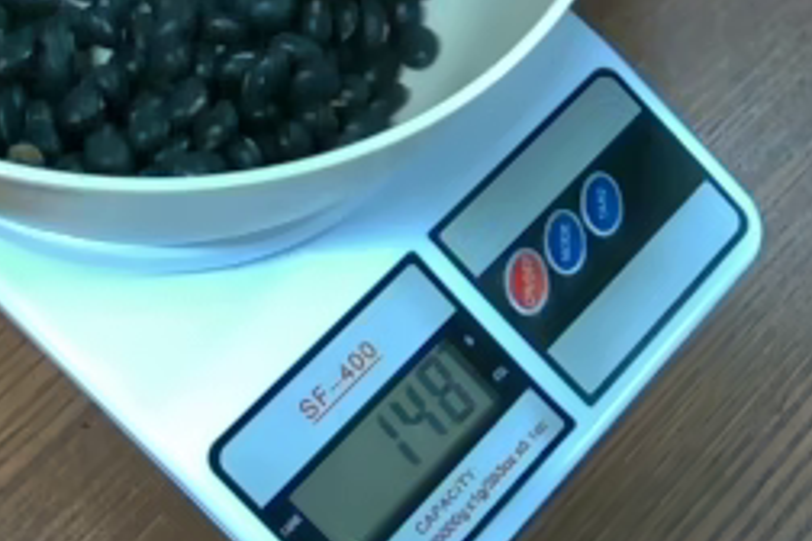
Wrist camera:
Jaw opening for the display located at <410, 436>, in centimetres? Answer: about 2.1 centimetres
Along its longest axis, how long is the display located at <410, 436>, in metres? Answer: about 0.051 metres
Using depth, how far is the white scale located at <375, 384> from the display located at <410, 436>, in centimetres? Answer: about 1.4 centimetres
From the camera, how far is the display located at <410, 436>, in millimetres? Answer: about 236 millimetres
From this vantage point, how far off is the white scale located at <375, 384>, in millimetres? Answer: about 235 millimetres
